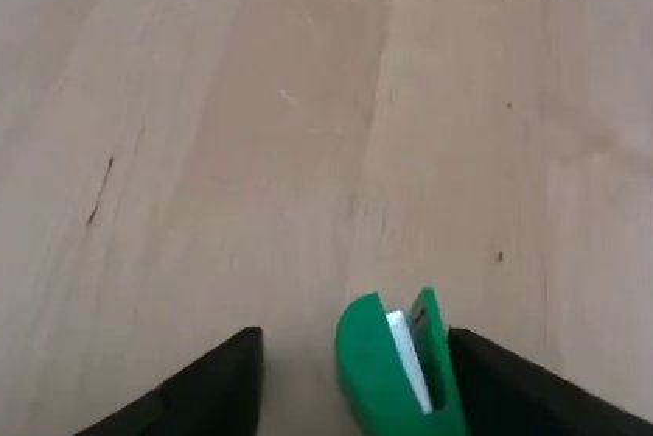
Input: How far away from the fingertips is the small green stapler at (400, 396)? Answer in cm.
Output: 1.9
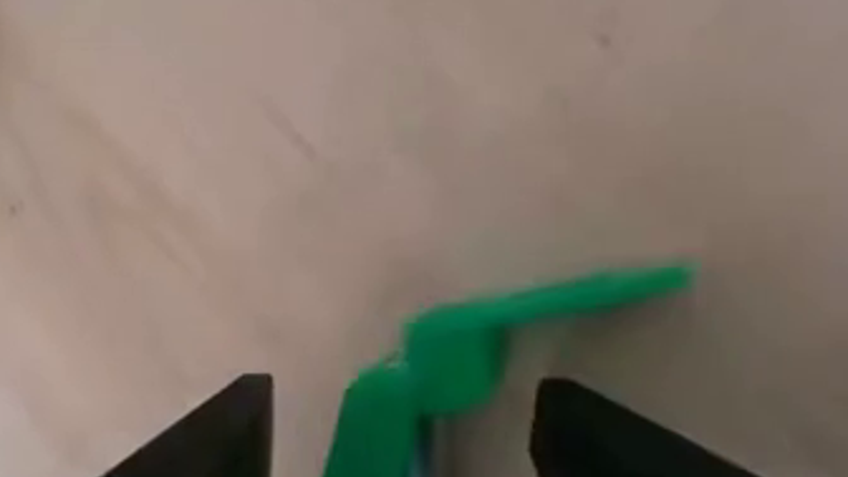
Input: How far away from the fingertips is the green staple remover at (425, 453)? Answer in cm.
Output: 0.4
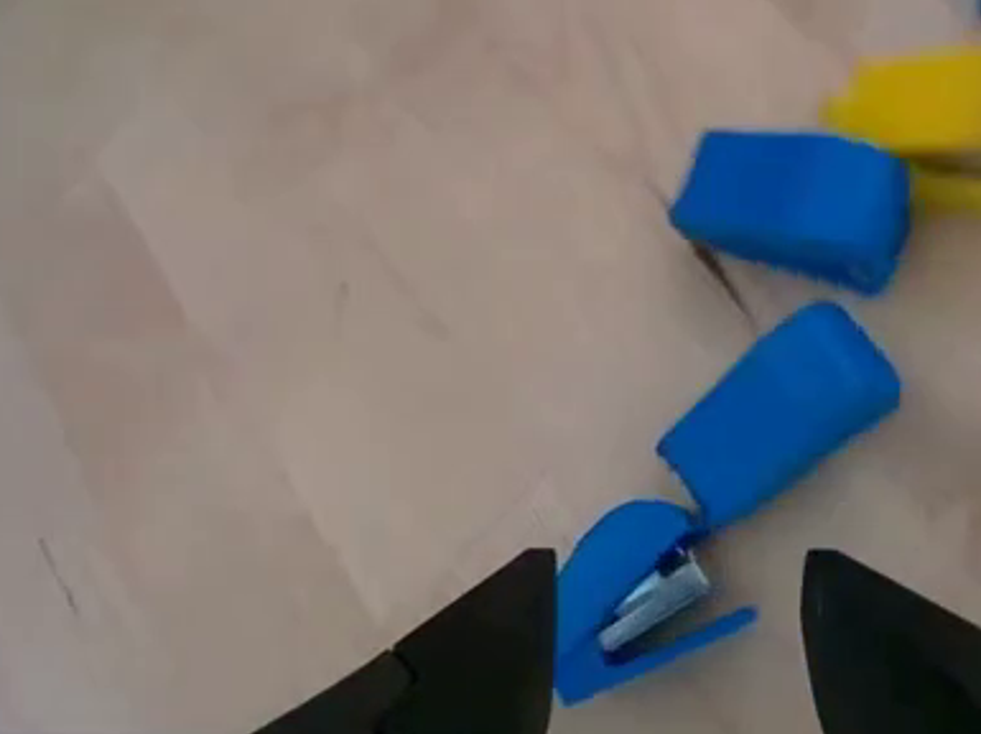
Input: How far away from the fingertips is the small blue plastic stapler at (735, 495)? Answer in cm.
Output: 3.1
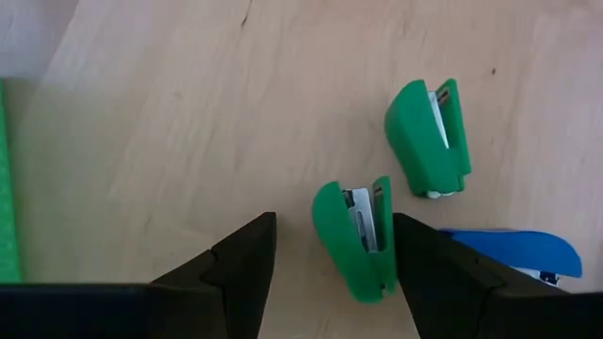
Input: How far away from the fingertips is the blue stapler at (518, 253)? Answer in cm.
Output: 5.9
